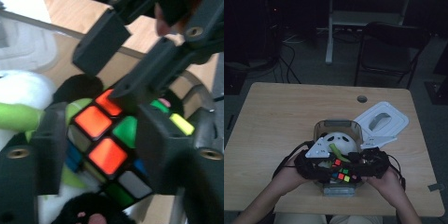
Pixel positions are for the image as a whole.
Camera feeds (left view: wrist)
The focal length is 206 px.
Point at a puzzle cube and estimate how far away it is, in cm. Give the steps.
Pixel: (110, 151)
Endpoints: (78, 113), (146, 197)
Span in the image = √((146 − 78)² + (197 − 113)²) = 108 px
Real span ≈ 5.4 cm
Distance from the camera = focal length × real span / span in the image = 206 × 5.4 / 108 = 10.3 cm
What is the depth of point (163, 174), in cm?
7.3
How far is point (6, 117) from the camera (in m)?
0.124
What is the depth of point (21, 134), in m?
0.136
